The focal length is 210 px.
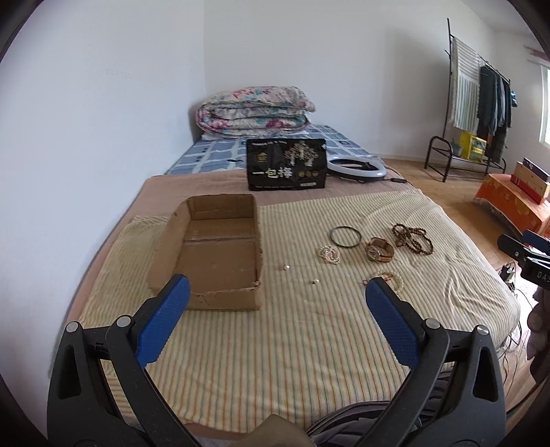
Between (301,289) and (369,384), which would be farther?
(301,289)

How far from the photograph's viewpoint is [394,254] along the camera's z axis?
386 mm

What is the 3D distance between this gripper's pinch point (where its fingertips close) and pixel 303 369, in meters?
0.19

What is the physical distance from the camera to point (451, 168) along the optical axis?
1783mm

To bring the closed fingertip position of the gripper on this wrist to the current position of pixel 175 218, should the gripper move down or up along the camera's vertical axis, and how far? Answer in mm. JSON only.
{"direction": "up", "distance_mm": 33}

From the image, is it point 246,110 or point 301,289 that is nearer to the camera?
point 301,289

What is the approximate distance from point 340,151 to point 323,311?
91.4 cm

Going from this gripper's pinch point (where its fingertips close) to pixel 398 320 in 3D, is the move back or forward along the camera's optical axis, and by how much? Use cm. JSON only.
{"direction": "back", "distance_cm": 5.9}

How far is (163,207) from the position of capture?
542 mm

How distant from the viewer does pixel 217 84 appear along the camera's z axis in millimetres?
1443

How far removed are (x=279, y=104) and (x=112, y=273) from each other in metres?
1.21

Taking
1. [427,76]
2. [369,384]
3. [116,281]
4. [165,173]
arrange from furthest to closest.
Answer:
[427,76] > [165,173] > [116,281] > [369,384]

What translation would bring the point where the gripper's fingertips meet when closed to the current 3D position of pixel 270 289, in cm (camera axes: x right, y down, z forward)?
(-0.9, 8.4, 20.2)

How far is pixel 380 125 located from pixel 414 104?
1.625 ft

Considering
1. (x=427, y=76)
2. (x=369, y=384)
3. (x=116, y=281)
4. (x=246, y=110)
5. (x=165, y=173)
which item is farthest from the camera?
(x=427, y=76)

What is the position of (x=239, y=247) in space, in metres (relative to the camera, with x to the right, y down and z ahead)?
(-0.071, 0.059, 0.410)

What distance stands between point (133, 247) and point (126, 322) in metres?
0.42

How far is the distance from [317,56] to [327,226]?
5.352 feet

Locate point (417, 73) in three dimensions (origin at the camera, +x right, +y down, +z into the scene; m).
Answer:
(1.419, -1.434, 1.384)

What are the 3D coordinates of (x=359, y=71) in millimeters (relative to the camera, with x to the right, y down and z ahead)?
(734, -1276, 1433)

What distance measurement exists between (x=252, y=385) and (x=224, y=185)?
559 millimetres

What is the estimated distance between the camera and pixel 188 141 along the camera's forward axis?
115.4cm

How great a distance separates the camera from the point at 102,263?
0.35 meters

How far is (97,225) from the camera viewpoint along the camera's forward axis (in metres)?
0.40

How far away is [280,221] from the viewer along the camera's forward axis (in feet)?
1.60

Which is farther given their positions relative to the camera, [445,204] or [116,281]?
[445,204]

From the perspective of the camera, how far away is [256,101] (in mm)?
1127
